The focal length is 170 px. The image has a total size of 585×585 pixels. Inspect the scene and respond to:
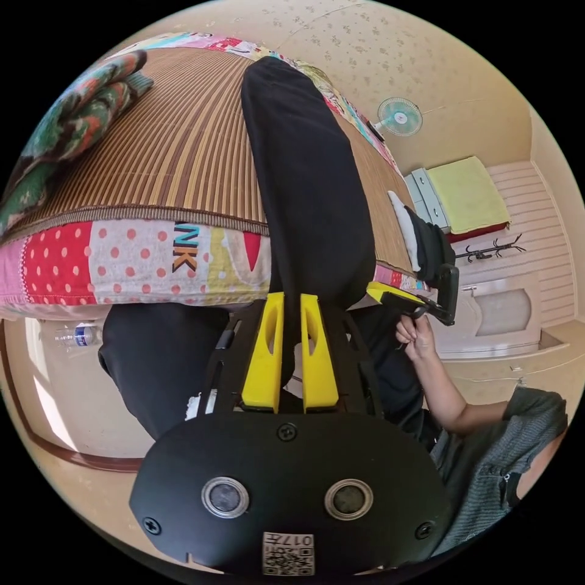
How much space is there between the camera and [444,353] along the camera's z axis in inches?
76.18

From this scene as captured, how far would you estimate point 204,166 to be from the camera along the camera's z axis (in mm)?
151

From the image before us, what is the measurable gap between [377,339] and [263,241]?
48.3cm

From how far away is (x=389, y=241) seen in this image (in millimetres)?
521

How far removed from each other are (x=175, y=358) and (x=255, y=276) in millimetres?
134

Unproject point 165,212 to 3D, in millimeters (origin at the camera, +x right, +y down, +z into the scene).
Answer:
(-123, -83, 124)

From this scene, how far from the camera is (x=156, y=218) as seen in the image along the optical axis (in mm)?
120

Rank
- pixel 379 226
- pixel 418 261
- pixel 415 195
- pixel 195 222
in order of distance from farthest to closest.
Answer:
pixel 415 195 > pixel 418 261 > pixel 379 226 > pixel 195 222

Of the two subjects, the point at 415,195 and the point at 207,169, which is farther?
the point at 415,195

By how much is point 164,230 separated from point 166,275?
0.04 meters

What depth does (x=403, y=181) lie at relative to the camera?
103.0 cm

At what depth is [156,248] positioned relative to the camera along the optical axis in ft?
0.42

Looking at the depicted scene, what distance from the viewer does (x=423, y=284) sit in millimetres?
801

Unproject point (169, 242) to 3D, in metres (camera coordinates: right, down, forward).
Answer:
(-0.121, -0.055, 0.135)

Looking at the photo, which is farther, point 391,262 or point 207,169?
point 391,262

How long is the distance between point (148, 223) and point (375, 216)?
0.57m

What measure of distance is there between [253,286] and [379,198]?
64.0 centimetres

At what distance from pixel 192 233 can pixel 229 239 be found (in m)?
0.04

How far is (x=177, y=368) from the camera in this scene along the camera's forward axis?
0.16 m

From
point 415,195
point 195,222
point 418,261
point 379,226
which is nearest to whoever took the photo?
point 195,222

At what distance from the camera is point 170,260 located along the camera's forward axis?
0.14 metres

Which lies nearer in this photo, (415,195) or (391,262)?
(391,262)

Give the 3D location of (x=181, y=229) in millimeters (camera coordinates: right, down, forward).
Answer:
(-112, -69, 140)
